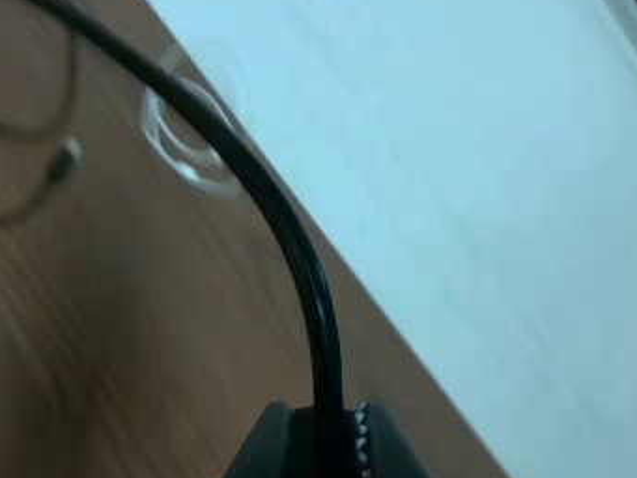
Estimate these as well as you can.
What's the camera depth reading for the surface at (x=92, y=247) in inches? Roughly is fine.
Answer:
about 19 inches
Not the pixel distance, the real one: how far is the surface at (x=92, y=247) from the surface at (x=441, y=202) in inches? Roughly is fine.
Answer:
about 13 inches
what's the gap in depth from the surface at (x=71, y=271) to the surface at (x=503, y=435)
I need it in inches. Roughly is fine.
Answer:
about 10 inches
